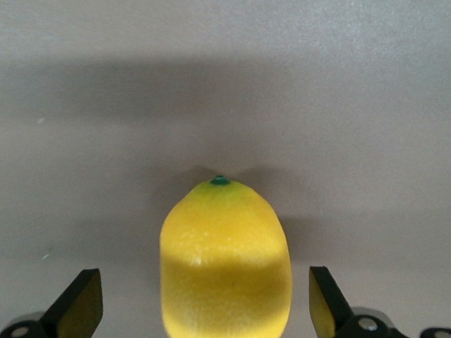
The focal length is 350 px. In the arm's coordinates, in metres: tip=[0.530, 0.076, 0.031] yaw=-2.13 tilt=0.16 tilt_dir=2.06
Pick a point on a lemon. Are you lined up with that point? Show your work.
Lemon: pixel (225, 280)
Going straight down, the gripper lands at: (205, 273)
Error right in the image ≈ 0.011 m
Error up in the image ≈ 0.011 m
Image right, in the arm's axes = (cos(yaw), sin(yaw)) = (cos(-2.13), sin(-2.13)) = (-0.531, -0.848)
Image up, in the arm's axes = (-sin(yaw), cos(yaw)) = (0.848, -0.531)
Move = error right × image right + error up × image up = 0.011 × (-0.531, -0.848) + 0.011 × (0.848, -0.531) = (0.003, -0.015) m
New position = tip + move = (0.530, 0.076) + (0.003, -0.015) = (0.533, 0.061) m
Distance to move = √(0.003² + (-0.015)²) = 0.015 m
Lined up (within 0.02 m)? 0.015 < 0.02, so yes
